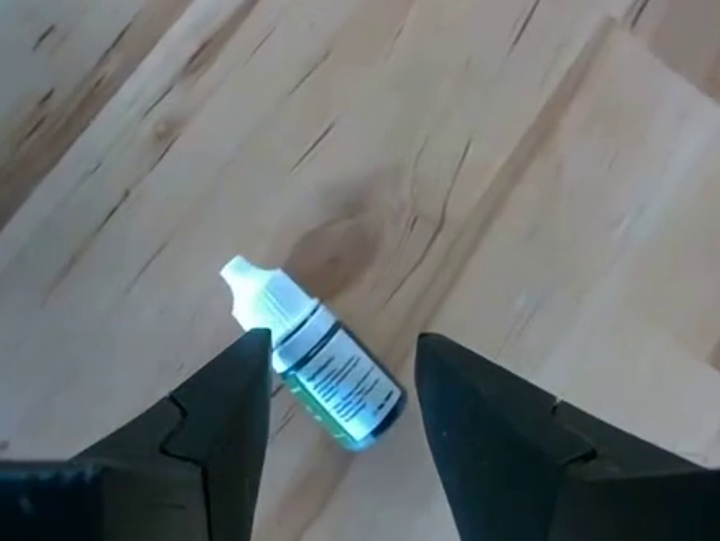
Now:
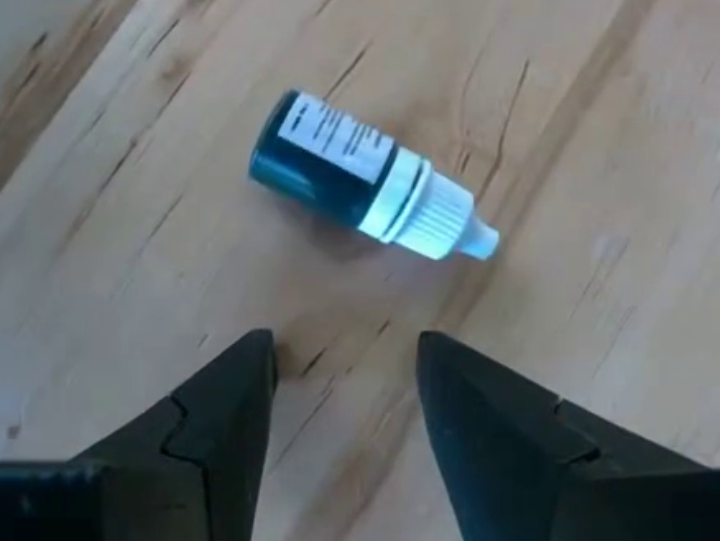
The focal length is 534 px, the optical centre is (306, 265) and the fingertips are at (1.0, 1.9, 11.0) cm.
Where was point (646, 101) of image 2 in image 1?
[563, 179]
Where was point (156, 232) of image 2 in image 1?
[143, 273]
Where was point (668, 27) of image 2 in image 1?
[583, 120]
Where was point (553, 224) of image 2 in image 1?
[483, 278]
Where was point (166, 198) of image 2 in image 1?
[154, 243]
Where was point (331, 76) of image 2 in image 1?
[303, 144]
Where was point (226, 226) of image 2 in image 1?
[206, 268]
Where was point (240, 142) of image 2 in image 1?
[222, 196]
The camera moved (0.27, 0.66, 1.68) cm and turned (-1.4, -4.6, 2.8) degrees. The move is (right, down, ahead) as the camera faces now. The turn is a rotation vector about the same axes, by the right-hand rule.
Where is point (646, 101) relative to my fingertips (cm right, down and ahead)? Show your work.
Same point in image 1: (563, 179)
Lens distortion: small
Corrected for the turn = (563, 179) rotated by (1.4, 4.6, -2.8) degrees = (614, 147)
Parallax in y = 147 - 101 = 46 px
Pixels from centre = 147 - 265 = -118 px
Depth = (focal length × move down - pixels from centre × move ahead) / parallax = (534 × 0.66 - (-118) × 1.68) / 46 = (352.44 - (-198.24)) / 46 = 550.68 / 46 = 12.0 cm
Right of the camera ≈ 7.8 cm
Down from the camera ≈ -3.7 cm
From the fingertips = (right, down, depth) - fingertips = (7.8, -3.7, 12.0) - (1.0, 1.9, 11.0) = (6.8, -5.6, 1.0) cm
Between the fingers? no
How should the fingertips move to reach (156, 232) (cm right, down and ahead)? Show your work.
Same point in image 1: (143, 273)
Lens distortion: small
Corrected for the turn = (143, 273) rotated by (1.4, 4.6, -2.8) degrees = (189, 267)
Parallax in y = 267 - 232 = 35 px
Pixels from centre = 267 - 265 = 2 px
Depth = (focal length × move down - pixels from centre × move ahead) / parallax = (534 × 0.66 - 2 × 1.68) / 35 = (352.44 - 3.36) / 35 = 349.08 / 35 = 10.0 cm
Right of the camera = (x - centre x) × depth / focal length = (156 - 306) × 10.0 / 534 = -2.8 cm
Down from the camera = (y - centre y) × depth / focal length = (232 - 265) × 10.0 / 534 = -0.6 cm
From the fingertips = (right, down, depth) - fingertips = (-2.8, -0.6, 10.0) - (1.0, 1.9, 11.0) = (-3.8, -2.5, -1.0) cm
Between the fingers? no
